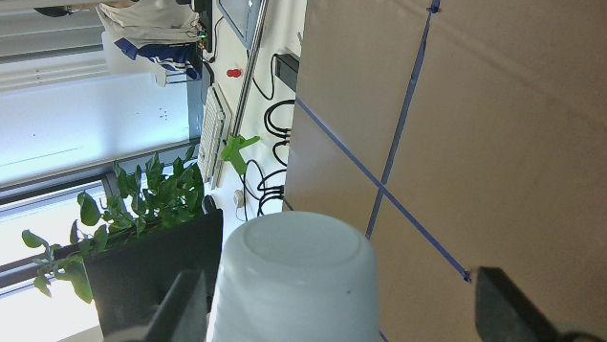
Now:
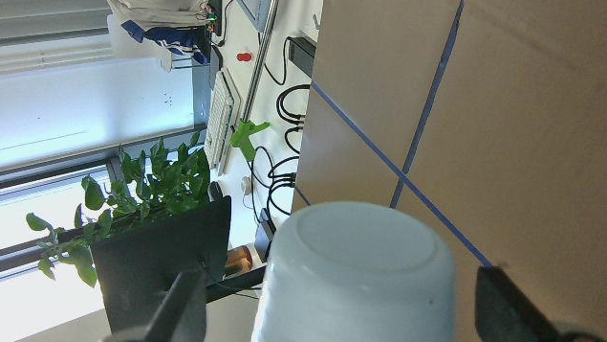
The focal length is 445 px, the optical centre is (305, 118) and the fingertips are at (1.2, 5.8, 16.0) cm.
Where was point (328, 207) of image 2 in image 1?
[276, 216]
